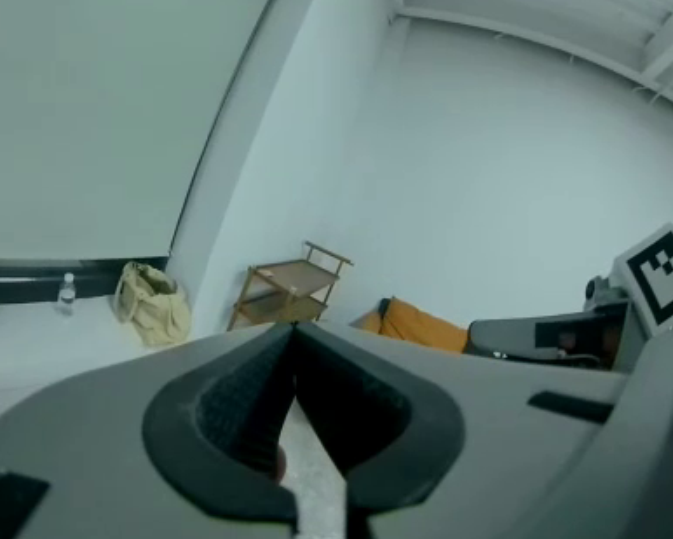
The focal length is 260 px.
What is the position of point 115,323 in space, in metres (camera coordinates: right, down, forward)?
(-0.848, 0.267, 0.854)

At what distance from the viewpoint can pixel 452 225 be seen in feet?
5.91

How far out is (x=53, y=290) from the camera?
0.71 meters

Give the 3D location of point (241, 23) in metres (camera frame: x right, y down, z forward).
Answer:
(-0.369, -1.002, 0.730)

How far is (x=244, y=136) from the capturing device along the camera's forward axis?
913 millimetres

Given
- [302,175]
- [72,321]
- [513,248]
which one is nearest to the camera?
[72,321]

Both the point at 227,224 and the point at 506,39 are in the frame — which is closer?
the point at 227,224

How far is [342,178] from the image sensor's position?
6.377ft

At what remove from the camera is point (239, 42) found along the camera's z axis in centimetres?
78.3

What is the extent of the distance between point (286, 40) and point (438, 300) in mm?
1821

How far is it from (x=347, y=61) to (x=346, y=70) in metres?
0.05

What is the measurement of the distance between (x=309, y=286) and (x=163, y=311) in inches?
29.24

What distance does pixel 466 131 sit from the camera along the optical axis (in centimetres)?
167.5

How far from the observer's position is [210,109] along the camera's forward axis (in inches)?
33.76

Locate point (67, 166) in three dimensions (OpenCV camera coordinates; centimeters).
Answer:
(-78.2, -25.1, 48.8)

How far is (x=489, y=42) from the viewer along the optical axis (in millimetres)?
1482

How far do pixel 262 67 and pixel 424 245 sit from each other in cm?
152.7

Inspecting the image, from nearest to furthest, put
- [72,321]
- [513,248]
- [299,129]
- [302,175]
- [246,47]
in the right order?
[72,321], [246,47], [299,129], [302,175], [513,248]

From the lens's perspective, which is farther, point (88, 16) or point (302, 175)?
point (302, 175)

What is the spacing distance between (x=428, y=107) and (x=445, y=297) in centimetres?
139.0

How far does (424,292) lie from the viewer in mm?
1899

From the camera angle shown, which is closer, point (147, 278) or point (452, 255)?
point (147, 278)

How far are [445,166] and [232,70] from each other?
5.039 ft
